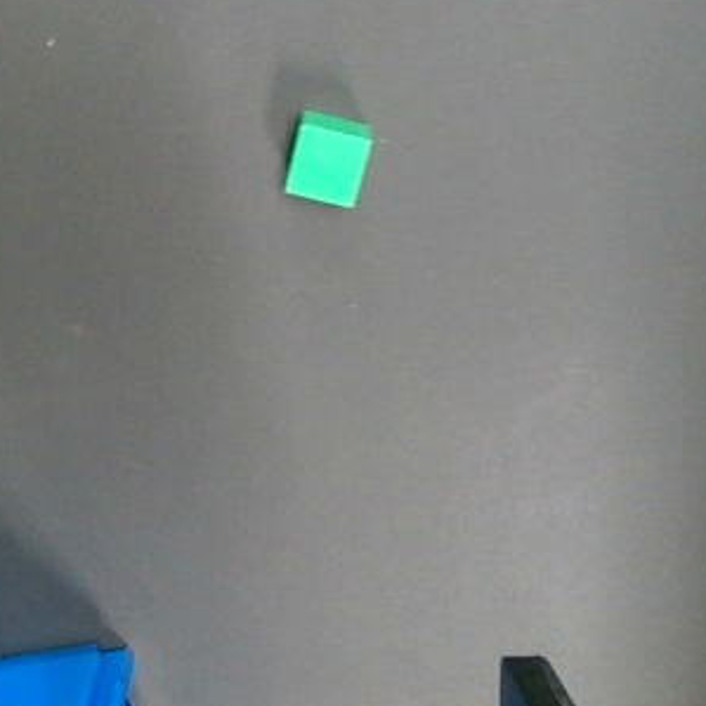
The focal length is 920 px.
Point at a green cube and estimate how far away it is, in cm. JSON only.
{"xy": [329, 157], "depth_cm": 46.8}
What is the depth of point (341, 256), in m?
0.513
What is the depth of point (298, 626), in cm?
63.4
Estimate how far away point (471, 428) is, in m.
0.560
